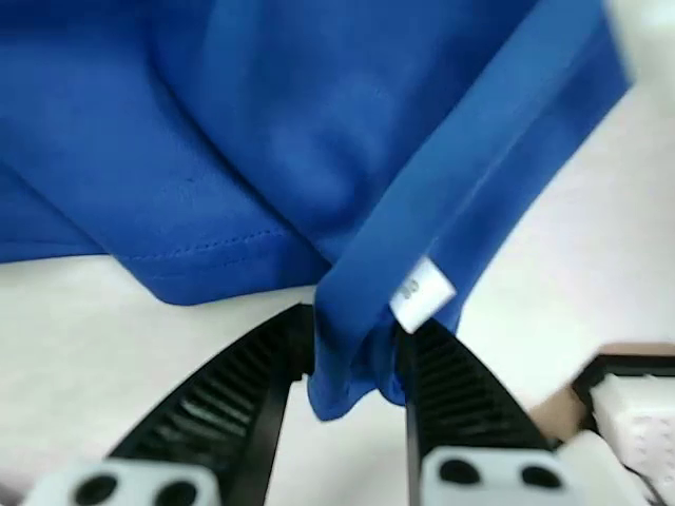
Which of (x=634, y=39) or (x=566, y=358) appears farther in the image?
(x=566, y=358)

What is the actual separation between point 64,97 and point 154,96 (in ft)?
0.071

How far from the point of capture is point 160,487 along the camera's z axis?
0.230 feet

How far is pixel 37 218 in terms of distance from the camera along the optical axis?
134 millimetres

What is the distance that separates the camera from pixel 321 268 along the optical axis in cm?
14.7

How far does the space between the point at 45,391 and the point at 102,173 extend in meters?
0.083

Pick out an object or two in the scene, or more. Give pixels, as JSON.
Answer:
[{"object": "small white label", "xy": [423, 299]}]

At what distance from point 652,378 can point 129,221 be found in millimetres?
188

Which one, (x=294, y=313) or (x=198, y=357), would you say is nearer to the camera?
(x=294, y=313)

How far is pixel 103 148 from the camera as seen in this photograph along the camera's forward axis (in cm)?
12.6

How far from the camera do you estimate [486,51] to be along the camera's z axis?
0.121m

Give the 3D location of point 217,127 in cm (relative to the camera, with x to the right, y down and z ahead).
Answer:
(-3.2, -3.3, 12.6)

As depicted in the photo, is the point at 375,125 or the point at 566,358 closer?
the point at 375,125

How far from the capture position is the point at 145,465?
75mm

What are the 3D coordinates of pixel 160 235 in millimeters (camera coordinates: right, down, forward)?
(-50, -5, 135)

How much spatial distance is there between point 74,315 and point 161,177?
0.181ft

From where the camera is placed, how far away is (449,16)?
0.116 metres

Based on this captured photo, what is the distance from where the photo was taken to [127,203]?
13.2cm
